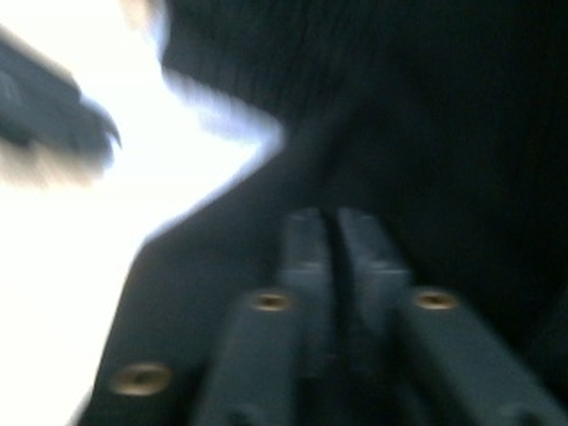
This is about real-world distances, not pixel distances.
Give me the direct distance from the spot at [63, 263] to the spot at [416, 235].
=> Approximately 111 millimetres.
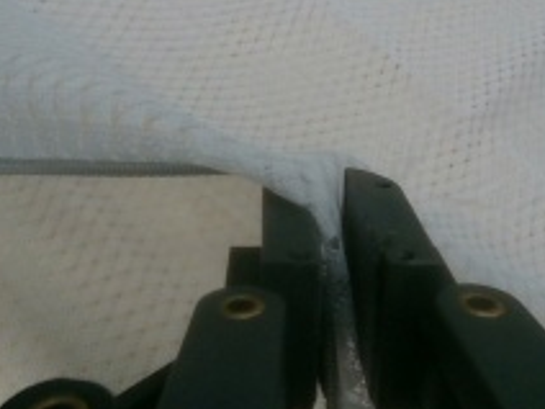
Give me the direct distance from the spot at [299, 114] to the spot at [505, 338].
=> Approximately 172 millimetres.
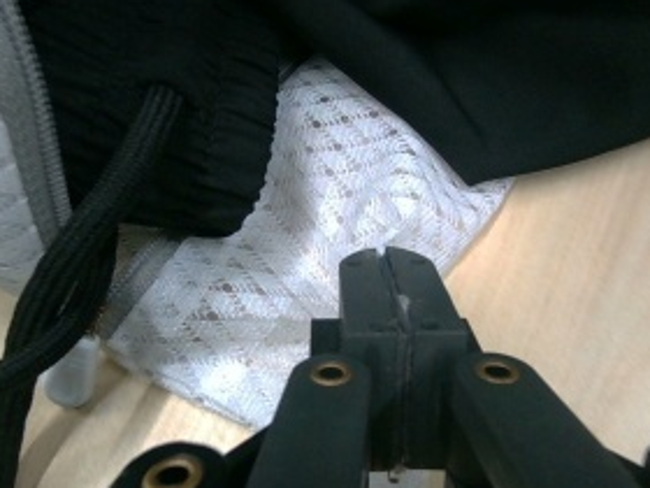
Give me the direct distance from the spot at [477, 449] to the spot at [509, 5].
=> Approximately 124 millimetres.
